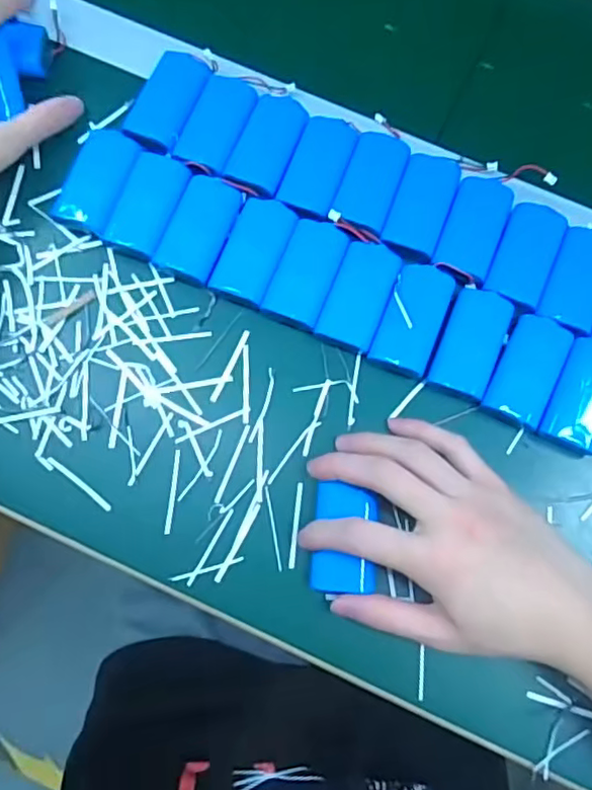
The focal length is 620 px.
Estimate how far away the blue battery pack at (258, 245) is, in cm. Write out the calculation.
Edges: (275, 200), (231, 297)
Real size: about 6.8 cm
Size in the image = sqrt((275 - 231)^2 + (297 - 200)^2) = 107 px
Depth = focal length * real size / size in the image = 620 * 6.8 / 107 = 39.4 cm
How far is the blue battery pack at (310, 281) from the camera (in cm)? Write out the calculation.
Edges: (328, 222), (286, 320)
Real size: about 6.8 cm
Size in the image = sqrt((328 - 286)^2 + (320 - 222)^2) = 107 px
Depth = focal length * real size / size in the image = 620 * 6.8 / 107 = 39.4 cm
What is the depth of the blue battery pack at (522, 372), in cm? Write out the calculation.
Edges: (551, 320), (507, 419)
Real size: about 6.8 cm
Size in the image = sqrt((551 - 507)^2 + (419 - 320)^2) = 108 px
Depth = focal length * real size / size in the image = 620 * 6.8 / 108 = 39.0 cm
